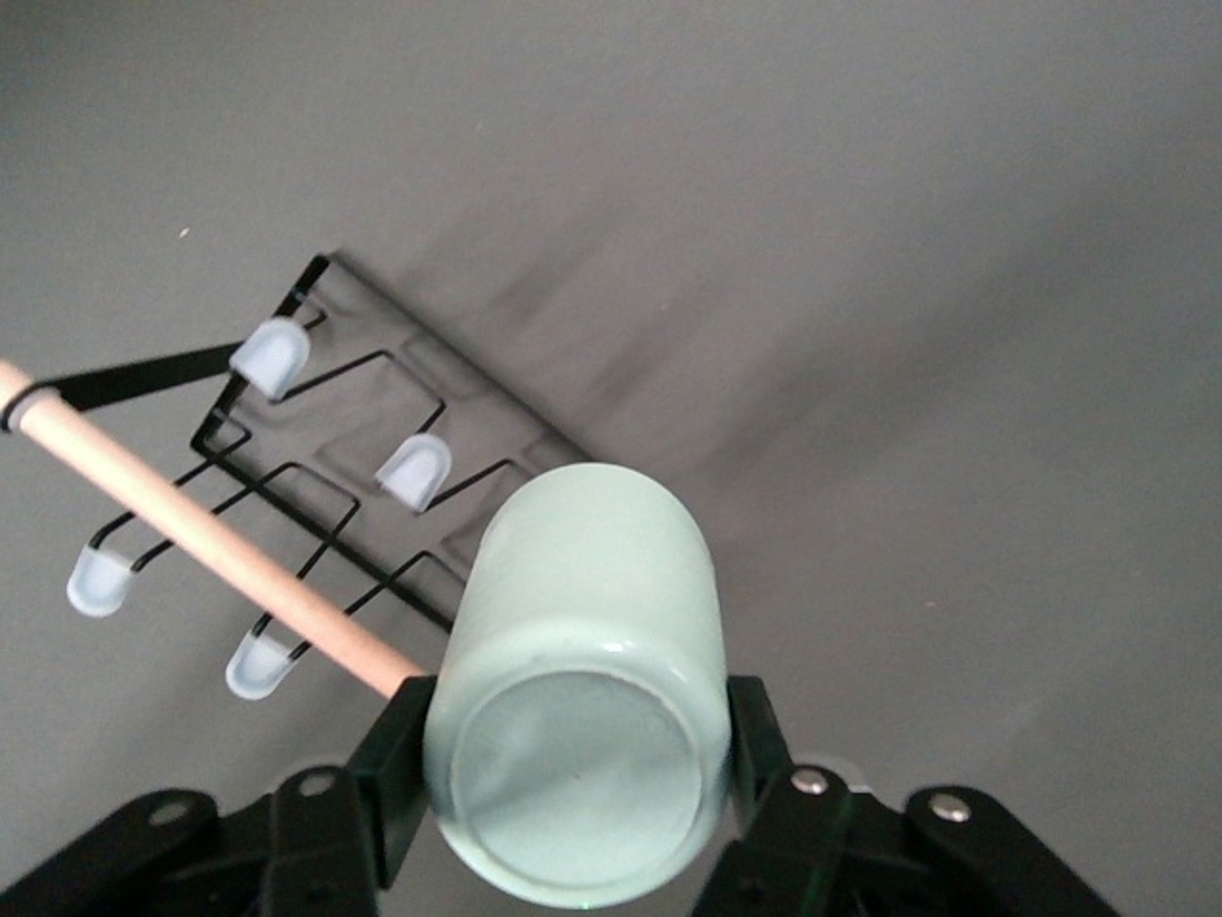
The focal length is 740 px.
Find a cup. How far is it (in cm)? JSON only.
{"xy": [579, 725], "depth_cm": 12.7}
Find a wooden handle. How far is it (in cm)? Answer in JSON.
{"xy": [48, 421], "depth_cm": 22.3}
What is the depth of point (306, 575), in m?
0.417
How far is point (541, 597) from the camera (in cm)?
13.9
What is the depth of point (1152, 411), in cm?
41.6
